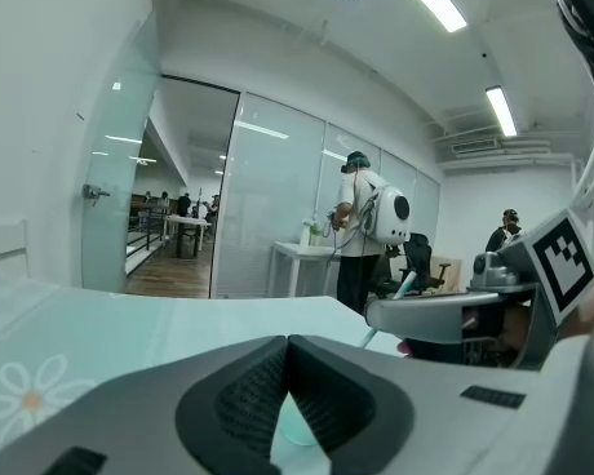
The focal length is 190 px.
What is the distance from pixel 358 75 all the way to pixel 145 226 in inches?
180.88

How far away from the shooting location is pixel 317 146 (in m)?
2.271

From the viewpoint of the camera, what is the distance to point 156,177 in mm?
3017

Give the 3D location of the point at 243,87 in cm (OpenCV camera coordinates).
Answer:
(-57.4, -165.4, 177.5)

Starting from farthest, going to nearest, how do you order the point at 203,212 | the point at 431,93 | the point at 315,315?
the point at 203,212 > the point at 431,93 > the point at 315,315

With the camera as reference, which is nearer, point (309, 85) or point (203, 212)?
point (309, 85)

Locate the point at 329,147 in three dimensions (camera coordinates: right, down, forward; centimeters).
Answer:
(42.8, -115.5, 236.0)

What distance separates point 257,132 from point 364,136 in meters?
1.624

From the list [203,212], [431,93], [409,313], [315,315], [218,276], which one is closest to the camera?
[409,313]

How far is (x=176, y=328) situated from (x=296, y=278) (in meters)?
1.357

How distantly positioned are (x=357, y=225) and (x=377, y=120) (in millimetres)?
2291

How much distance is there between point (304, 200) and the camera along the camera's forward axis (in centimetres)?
227.0

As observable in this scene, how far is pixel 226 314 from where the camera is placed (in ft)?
1.343

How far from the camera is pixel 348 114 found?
8.035ft

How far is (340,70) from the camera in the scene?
2.291 m

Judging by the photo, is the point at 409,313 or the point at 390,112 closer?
the point at 409,313

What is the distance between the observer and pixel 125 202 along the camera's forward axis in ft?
4.508

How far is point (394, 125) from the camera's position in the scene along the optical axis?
2.926 metres

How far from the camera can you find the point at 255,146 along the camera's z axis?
1.928m

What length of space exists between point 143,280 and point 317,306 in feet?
8.767

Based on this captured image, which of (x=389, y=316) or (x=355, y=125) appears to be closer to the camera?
(x=389, y=316)

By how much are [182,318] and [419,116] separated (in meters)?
4.749

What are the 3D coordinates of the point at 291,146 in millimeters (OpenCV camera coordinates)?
(-62, -1051, 2119)
